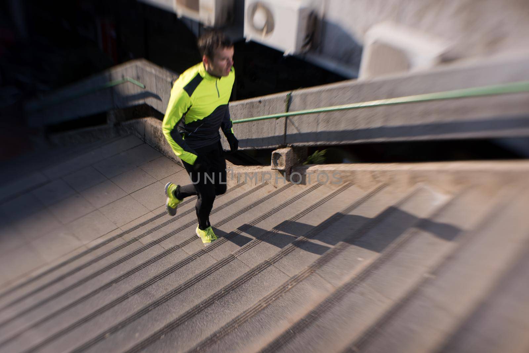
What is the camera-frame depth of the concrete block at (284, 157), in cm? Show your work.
Opposite edges: (271, 159), (297, 159)
True span across the view ≈ 31.8 cm
Span in the image = 297 - 271 = 26 px
Focal length ≈ 390 px
Depth = focal length × true span / span in the image = 390 × 31.8 / 26 = 477.0 cm
